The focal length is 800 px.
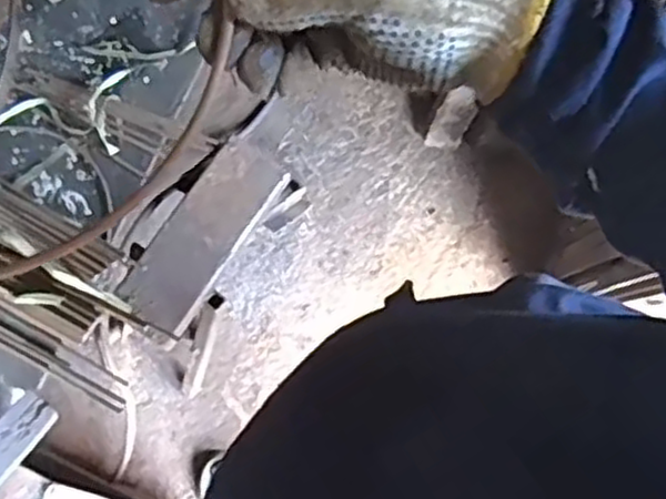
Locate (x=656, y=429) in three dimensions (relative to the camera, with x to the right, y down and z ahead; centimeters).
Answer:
(15.1, 8.3, 38.7)

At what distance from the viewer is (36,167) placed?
0.93m

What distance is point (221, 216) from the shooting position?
103.5 cm

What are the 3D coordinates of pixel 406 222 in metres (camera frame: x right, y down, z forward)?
(0.122, -0.048, 1.337)

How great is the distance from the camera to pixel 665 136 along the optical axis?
32.7 cm

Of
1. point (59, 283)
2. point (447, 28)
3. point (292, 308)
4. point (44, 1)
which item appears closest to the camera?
point (447, 28)

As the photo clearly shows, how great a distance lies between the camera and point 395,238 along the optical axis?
52.48 inches

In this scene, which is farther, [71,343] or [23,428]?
[23,428]

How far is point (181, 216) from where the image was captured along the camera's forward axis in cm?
103.1

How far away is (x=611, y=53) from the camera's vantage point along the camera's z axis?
1.042 ft

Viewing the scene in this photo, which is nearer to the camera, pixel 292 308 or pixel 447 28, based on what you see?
pixel 447 28

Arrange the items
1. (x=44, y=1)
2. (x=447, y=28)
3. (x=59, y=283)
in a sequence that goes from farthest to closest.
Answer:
(x=44, y=1), (x=59, y=283), (x=447, y=28)

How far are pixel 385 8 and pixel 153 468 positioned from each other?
1092mm

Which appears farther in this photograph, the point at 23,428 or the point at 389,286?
the point at 389,286

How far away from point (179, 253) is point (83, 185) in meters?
0.15

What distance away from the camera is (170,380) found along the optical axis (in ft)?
4.18

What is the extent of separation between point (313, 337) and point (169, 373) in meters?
0.23

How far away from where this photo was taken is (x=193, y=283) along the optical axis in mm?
1029

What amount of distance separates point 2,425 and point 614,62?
2.975 feet

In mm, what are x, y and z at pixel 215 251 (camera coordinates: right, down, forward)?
(-152, 0, 1034)

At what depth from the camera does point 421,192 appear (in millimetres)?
1340

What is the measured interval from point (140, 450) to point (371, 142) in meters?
0.62

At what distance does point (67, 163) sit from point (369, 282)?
1.836ft
